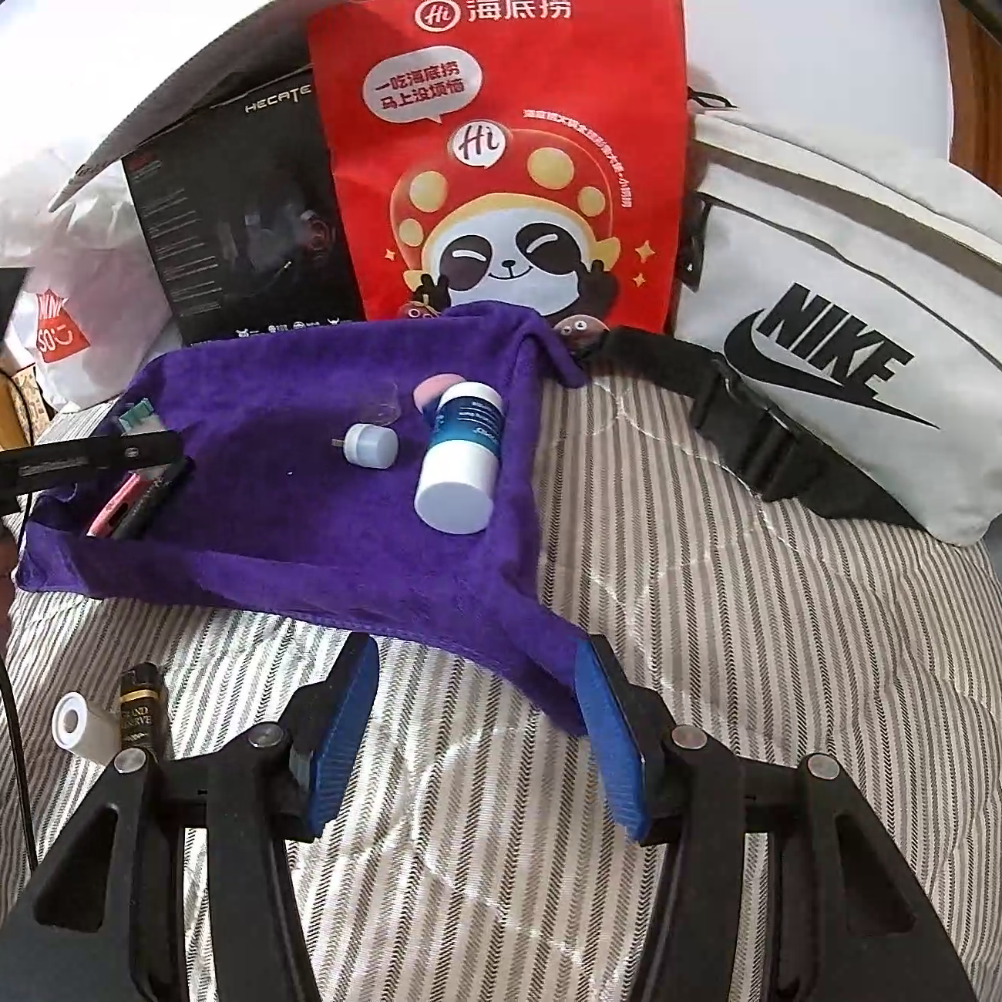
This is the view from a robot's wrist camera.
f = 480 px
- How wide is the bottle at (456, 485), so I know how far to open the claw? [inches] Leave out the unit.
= 1.3
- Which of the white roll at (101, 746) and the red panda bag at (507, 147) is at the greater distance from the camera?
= red panda bag
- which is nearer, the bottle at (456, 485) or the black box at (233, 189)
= bottle
